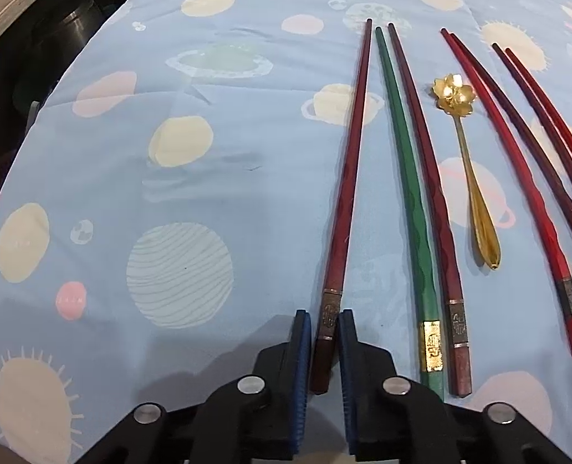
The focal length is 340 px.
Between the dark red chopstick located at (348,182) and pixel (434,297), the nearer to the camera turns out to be pixel (434,297).
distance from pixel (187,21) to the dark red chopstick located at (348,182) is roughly 19 centimeters
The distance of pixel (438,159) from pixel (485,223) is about 4 centimeters.
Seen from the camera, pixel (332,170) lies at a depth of 16 centimeters.
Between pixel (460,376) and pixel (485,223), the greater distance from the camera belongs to pixel (485,223).
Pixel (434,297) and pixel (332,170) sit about 7 centimeters from each other.
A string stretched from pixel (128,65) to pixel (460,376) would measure 26 centimeters.
